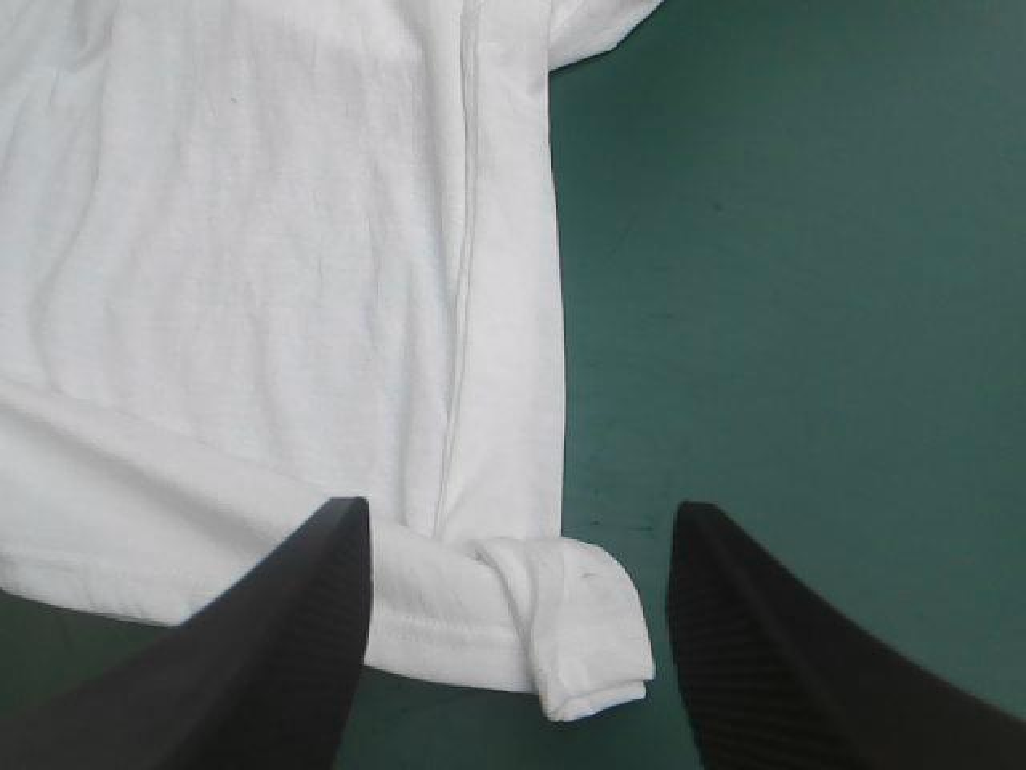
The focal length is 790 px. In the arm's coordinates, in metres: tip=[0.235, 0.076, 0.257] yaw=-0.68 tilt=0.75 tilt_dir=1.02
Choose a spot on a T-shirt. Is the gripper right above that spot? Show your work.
T-shirt: at (258, 275)
Where the gripper would land: (562, 618)
Error right in the image ≈ -0.131 m
Error up in the image ≈ 0.138 m
Image right, in the arm's axes = (cos(yaw), sin(yaw)) = (cos(-0.68), sin(-0.68)) = (0.778, -0.629)
Image up, in the arm's axes = (-sin(yaw), cos(yaw)) = (0.629, 0.778)
Move = error right × image right + error up × image up = -0.131 × (0.778, -0.629) + 0.138 × (0.629, 0.778) = (-0.015, 0.190) m
New position = tip + move = (0.235, 0.076) + (-0.015, 0.190) = (0.220, 0.266) m
Distance to move = √((-0.015)² + 0.190²) = 0.191 m
Lined up (within 0.02 m)? 0.191 ≥ 0.02, so no
